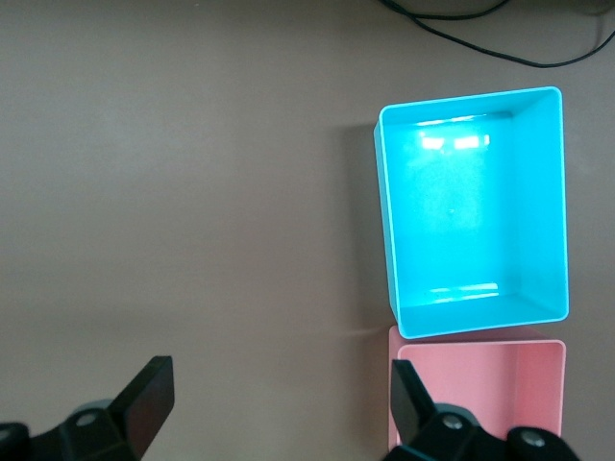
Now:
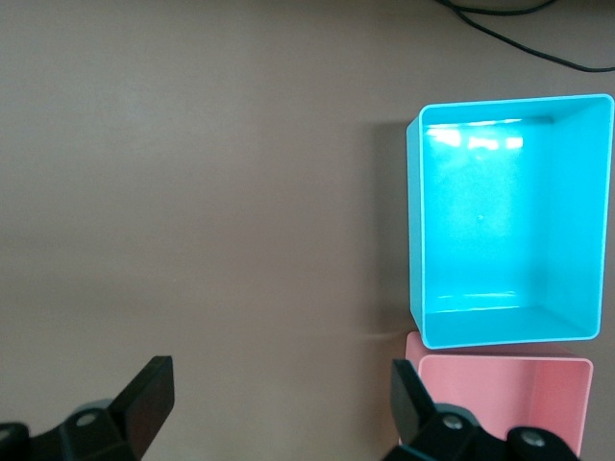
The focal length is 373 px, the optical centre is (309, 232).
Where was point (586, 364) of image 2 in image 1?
[559, 345]
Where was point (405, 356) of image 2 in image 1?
[389, 350]
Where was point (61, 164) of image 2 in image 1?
[46, 183]
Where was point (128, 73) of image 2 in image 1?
[106, 94]
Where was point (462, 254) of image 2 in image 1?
[436, 248]
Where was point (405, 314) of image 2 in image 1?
[385, 309]
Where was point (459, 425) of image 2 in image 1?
on the gripper
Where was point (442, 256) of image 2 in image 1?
[417, 251]
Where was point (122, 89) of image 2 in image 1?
[101, 109]
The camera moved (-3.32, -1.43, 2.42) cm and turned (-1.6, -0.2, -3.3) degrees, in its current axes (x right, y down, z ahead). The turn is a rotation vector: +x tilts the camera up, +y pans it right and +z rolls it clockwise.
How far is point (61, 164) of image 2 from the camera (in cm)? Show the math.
In image 1: (46, 183)
Lens distortion: small
Corrected for the turn = (46, 183) rotated by (1.6, 0.2, 3.3) degrees = (50, 157)
Shift in x = 50 - 61 = -11 px
Pixels from centre = 50 - 309 = -259 px
Depth = (focal length * move right - pixels from centre * move ahead) / shift = (373 * (-3.32) - (-259) * 2.42) / (-11) = (-1238.36 - (-626.78)) / (-11) = -611.58 / (-11) = 55.6 cm
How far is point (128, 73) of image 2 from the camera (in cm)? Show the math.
In image 1: (106, 94)
Lens distortion: small
Corrected for the turn = (106, 94) rotated by (1.6, 0.2, 3.3) degrees = (114, 71)
Shift in x = 114 - 128 = -14 px
Pixels from centre = 114 - 309 = -195 px
Depth = (focal length * move right - pixels from centre * move ahead) / shift = (373 * (-3.32) - (-195) * 2.42) / (-14) = (-1238.36 - (-471.9)) / (-14) = -766.46 / (-14) = 54.7 cm
